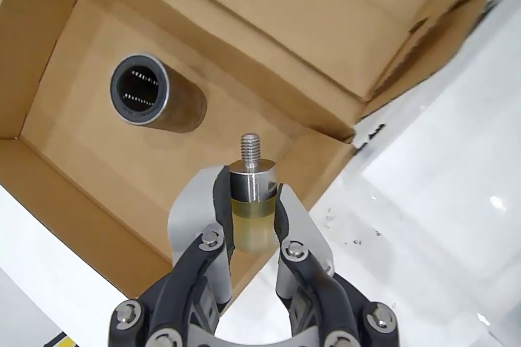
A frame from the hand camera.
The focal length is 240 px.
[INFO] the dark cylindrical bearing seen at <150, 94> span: 3.1 inches
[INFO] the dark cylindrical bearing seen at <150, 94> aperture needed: 1.9 inches
